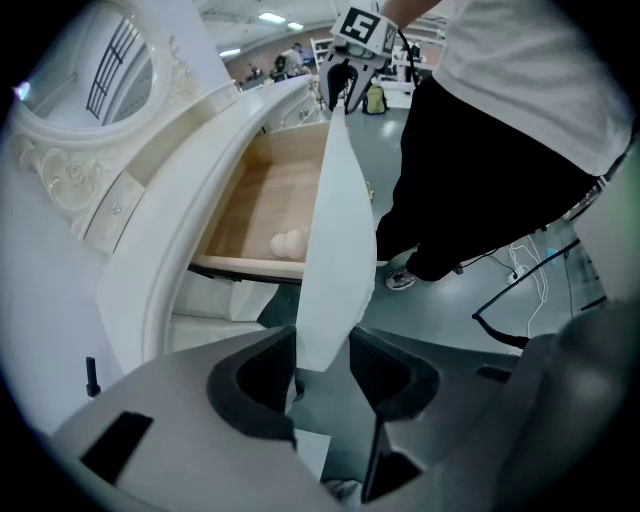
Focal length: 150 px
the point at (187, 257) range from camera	12 cm
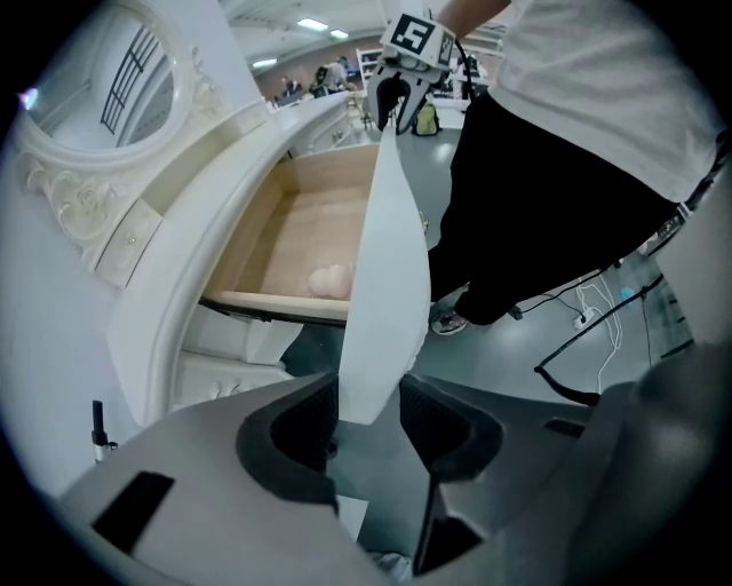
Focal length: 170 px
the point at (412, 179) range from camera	132 cm
